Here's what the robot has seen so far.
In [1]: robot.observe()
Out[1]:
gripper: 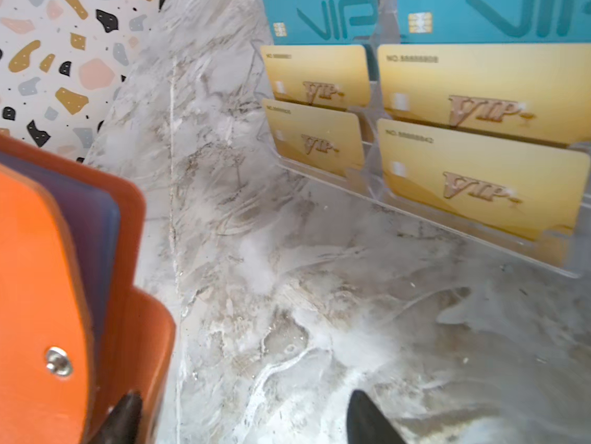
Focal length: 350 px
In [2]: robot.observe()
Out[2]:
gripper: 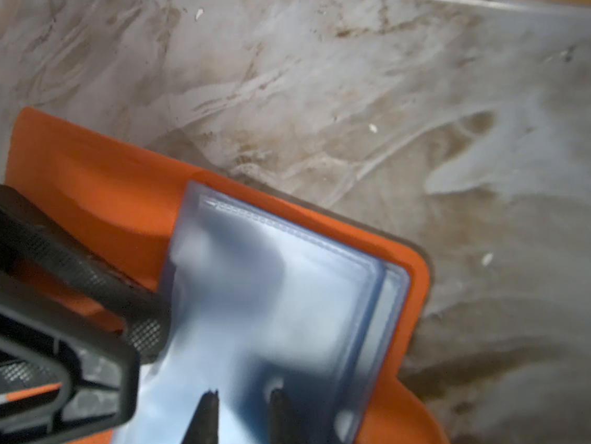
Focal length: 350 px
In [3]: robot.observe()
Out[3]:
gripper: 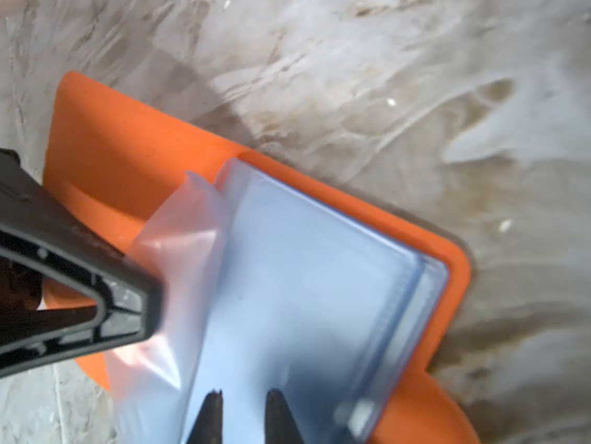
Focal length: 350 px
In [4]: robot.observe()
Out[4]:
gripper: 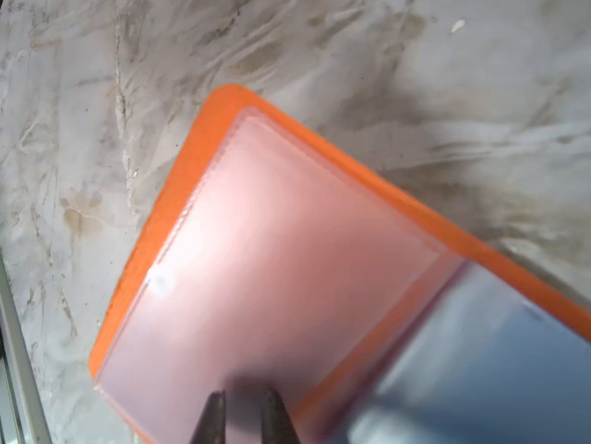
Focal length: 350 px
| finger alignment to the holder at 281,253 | Right 1 cm, up 4 cm |
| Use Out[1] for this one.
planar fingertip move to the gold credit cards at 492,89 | Right 10 cm, up 6 cm |
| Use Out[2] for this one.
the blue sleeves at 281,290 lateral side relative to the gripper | Right |
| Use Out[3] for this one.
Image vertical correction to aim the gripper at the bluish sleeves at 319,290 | Up |
